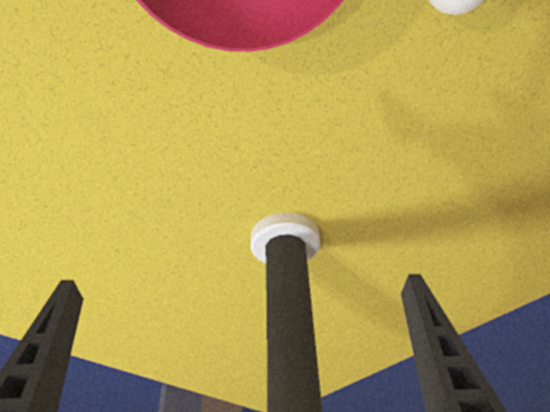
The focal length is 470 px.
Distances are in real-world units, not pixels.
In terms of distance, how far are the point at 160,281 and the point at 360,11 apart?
0.468m

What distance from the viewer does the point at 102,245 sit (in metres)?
0.630

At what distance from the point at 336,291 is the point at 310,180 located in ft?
0.788

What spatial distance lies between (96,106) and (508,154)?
0.451 meters

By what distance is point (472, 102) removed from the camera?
484 mm

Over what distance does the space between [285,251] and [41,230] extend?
1.040 ft

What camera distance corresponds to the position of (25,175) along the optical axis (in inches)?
21.09

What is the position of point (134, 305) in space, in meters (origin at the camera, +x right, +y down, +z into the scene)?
(-0.220, 0.156, 0.737)

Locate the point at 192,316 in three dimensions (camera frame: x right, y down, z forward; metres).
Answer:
(-0.136, 0.181, 0.767)

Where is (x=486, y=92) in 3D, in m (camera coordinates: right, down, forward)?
(0.212, -0.114, 0.476)

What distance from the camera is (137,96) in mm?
465

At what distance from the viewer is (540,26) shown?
1.402ft

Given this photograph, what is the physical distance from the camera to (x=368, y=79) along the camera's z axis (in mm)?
461

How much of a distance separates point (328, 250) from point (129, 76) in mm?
348

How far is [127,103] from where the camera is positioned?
471 mm

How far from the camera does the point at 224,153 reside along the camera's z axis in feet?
1.712

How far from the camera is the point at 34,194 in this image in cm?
55.7
